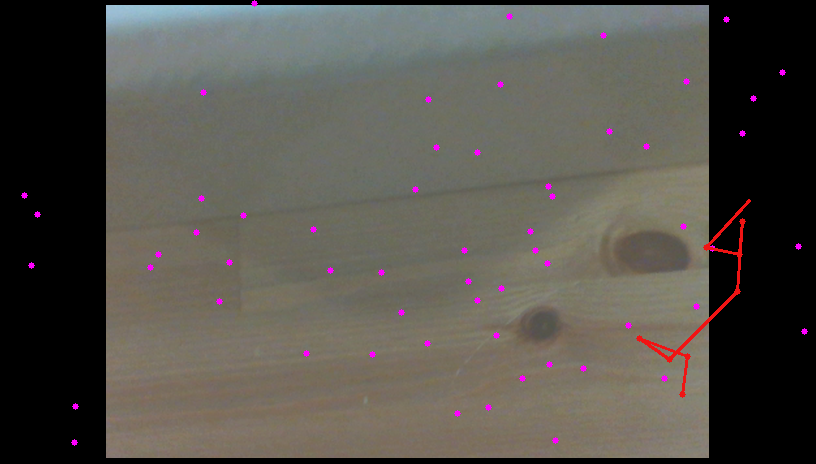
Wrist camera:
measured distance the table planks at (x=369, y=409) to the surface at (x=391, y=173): 10.5 centimetres.
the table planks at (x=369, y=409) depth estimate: 34.0 centimetres.
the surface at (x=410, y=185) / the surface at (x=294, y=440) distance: 12.0 centimetres.
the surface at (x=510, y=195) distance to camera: 36.5 centimetres.
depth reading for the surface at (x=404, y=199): 36.4 centimetres.
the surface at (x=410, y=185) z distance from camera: 33.6 centimetres.
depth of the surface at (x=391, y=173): 31.1 centimetres.
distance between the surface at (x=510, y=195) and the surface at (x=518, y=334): 6.4 centimetres.
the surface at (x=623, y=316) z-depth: 35.1 centimetres.
